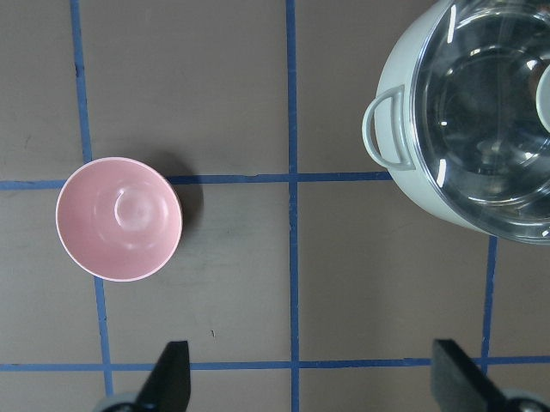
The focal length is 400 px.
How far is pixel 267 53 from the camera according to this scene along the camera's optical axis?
447 millimetres

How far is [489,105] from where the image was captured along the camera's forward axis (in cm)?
40.9

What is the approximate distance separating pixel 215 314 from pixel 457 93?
1.224ft

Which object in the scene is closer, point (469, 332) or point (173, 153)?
point (173, 153)

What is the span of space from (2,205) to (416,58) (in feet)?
1.598

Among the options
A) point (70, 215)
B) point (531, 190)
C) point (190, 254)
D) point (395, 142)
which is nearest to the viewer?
point (395, 142)

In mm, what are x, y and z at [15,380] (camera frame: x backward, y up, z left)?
(-514, -229, 342)

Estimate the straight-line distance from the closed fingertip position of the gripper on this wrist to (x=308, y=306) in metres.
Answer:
0.340

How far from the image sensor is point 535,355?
0.499 meters

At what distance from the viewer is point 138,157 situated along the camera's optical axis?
46.7 cm

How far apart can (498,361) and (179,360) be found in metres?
0.504

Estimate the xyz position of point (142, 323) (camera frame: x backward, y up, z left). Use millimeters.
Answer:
(-499, -148, 171)

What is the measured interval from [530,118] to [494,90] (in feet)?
0.160

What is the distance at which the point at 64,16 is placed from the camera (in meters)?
0.444

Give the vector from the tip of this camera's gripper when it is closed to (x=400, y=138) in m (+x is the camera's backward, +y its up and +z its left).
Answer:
(-0.199, 0.119, -0.098)

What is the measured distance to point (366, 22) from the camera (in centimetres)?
44.1

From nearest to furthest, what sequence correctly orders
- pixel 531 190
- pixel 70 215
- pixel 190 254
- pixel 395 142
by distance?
pixel 395 142
pixel 531 190
pixel 70 215
pixel 190 254

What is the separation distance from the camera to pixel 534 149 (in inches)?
16.24

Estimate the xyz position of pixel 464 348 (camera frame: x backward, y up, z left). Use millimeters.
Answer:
(-499, -180, -234)

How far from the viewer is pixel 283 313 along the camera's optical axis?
495 millimetres

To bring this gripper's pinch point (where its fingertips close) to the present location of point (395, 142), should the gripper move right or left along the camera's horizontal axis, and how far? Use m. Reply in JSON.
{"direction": "right", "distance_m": 0.096}

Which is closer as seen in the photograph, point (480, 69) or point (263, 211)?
point (480, 69)

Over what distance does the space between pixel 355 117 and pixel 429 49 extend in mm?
145

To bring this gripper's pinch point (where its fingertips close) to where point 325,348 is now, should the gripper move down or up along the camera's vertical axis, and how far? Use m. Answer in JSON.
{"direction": "down", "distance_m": 0.123}

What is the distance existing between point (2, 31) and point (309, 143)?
372 millimetres

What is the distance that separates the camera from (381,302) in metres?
0.491

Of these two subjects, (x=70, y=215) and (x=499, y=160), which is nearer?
(x=499, y=160)
